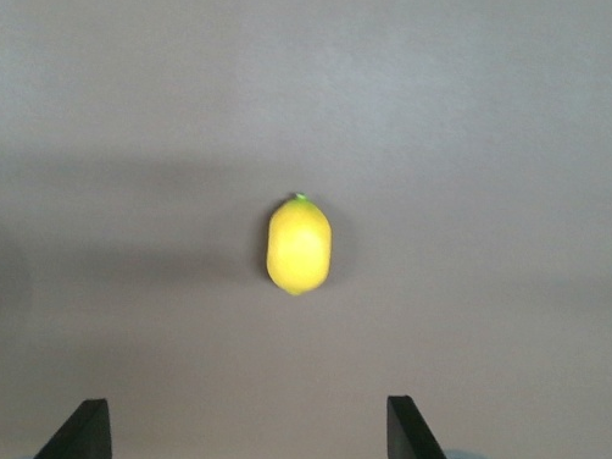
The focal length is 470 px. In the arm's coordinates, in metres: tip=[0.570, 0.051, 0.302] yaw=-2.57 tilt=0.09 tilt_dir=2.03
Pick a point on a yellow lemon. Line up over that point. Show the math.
Yellow lemon: at (300, 232)
Going straight down, the gripper lands at: (268, 238)
Offset right in the picture ~ 0.027 m
Offset up in the picture ~ 0.007 m
Picture right, in the arm's axes = (cos(yaw), sin(yaw)) = (cos(-2.57), sin(-2.57)) = (-0.841, -0.541)
Picture up, in the arm's axes = (-sin(yaw), cos(yaw)) = (0.541, -0.841)
Move = offset right * picture right + offset up * picture up = 0.027 * (-0.841, -0.541) + 0.007 * (0.541, -0.841) = (-0.019, -0.020) m
New position = tip + move = (0.570, 0.051) + (-0.019, -0.020) = (0.551, 0.031) m
Distance to move = sqrt((-0.019)**2 + (-0.020)**2) = 0.028 m
Already lined up (within 0.02 m)? 0.028 >= 0.02, so no
